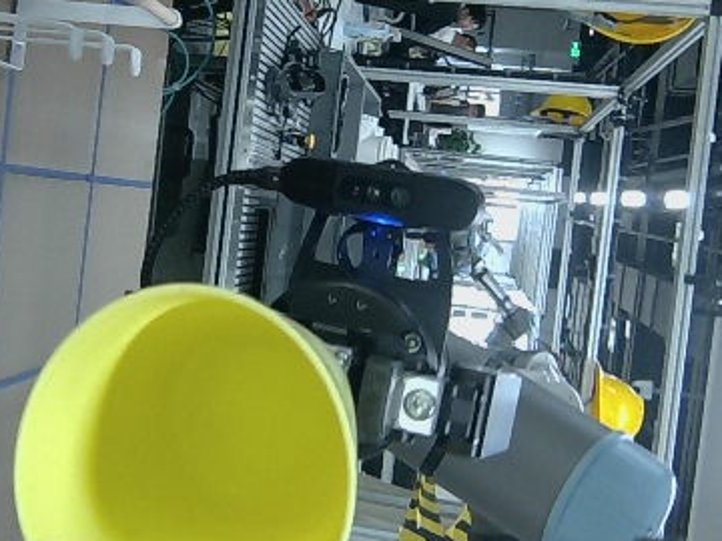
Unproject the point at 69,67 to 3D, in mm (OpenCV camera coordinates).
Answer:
(-344, -241, 1064)

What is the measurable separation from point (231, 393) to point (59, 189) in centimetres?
88.7

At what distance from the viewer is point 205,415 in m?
0.263

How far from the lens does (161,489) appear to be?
9.91 inches

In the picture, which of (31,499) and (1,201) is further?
(1,201)

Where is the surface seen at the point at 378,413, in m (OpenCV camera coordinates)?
(0.005, 0.046, 0.304)

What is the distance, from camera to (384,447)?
31.0cm

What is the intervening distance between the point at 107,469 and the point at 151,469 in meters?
0.018

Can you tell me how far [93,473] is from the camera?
232mm

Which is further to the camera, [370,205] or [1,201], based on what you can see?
[1,201]

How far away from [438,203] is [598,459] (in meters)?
0.142

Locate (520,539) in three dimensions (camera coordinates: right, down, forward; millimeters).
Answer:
(79, 134, 482)

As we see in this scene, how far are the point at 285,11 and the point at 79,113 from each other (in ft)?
3.804

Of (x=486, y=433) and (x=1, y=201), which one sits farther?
(x=1, y=201)

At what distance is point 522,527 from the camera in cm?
45.1

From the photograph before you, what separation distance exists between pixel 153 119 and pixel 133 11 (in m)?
0.469

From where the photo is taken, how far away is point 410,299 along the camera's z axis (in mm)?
383

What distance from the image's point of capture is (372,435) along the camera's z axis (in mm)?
300

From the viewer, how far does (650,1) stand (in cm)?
183.8

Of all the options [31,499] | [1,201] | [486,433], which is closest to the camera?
[31,499]

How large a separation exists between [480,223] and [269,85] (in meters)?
1.777

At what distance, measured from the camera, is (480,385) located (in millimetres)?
317

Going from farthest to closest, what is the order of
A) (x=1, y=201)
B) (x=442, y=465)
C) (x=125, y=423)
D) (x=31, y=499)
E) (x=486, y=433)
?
(x=1, y=201), (x=442, y=465), (x=486, y=433), (x=125, y=423), (x=31, y=499)
